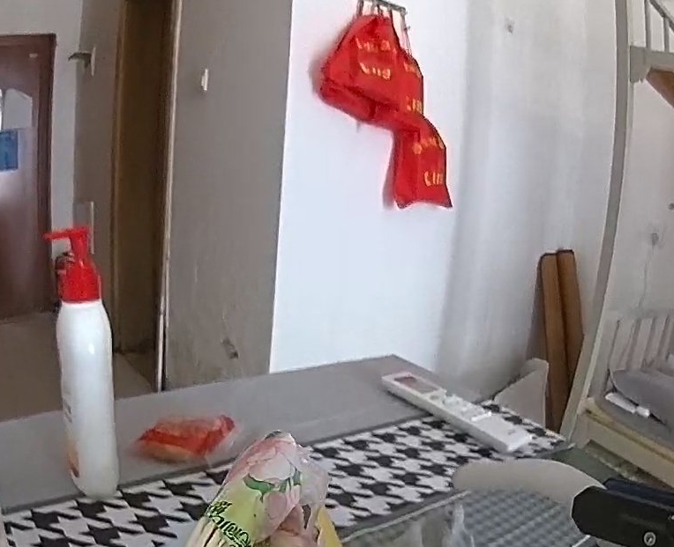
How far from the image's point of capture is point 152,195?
2715 mm

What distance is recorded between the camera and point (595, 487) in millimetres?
186

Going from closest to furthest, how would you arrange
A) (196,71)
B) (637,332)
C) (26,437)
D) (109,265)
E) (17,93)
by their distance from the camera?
(26,437), (637,332), (196,71), (109,265), (17,93)

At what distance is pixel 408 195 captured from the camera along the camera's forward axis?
1652 millimetres

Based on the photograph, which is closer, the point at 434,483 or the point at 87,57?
the point at 434,483

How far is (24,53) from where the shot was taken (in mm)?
3095

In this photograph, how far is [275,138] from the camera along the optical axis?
148.4 centimetres

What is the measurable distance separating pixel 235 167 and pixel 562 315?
1596 mm

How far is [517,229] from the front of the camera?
7.085 ft

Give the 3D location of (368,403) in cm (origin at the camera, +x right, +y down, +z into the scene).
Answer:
(3.6, 14.3, 58.9)

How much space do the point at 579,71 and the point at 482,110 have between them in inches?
32.38

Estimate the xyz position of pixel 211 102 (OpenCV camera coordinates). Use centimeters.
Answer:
(-39.9, -60.7, 178.5)

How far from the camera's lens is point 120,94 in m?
2.543

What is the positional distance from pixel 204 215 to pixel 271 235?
0.446m

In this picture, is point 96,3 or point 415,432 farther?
point 96,3

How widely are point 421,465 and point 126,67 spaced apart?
8.728 feet

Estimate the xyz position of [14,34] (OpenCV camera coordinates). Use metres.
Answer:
(-2.025, -1.821, 3.025)

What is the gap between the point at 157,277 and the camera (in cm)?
236.0

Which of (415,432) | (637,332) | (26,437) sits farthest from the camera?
(637,332)

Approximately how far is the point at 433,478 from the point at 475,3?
1.871 meters

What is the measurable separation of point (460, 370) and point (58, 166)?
2.929 meters

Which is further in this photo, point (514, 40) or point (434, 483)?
point (514, 40)

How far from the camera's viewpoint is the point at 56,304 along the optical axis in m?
3.351
